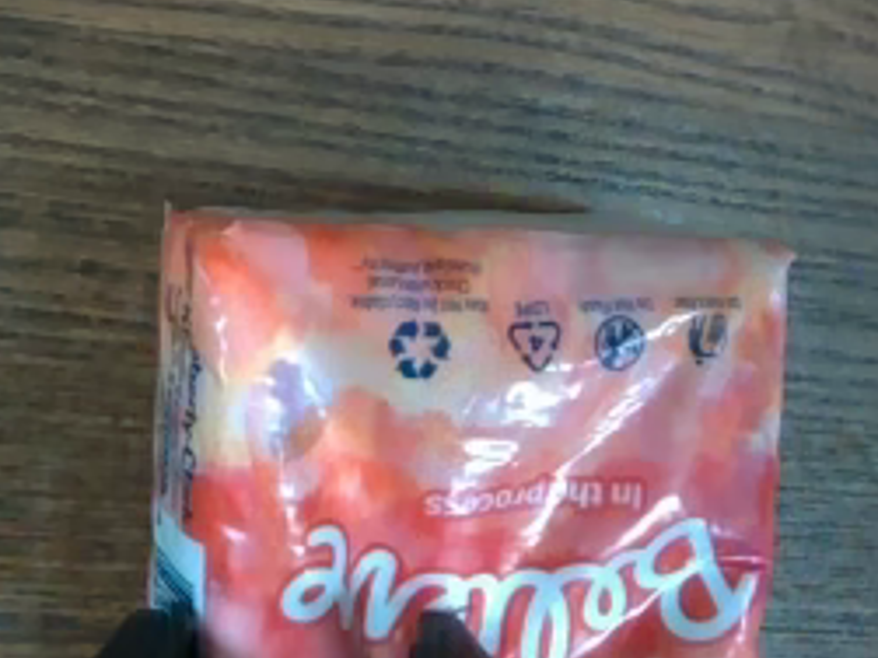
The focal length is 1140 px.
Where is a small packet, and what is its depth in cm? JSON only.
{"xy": [470, 404], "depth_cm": 8.9}
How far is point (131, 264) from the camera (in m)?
0.110
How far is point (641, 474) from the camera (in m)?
0.093
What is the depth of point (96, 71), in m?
0.108
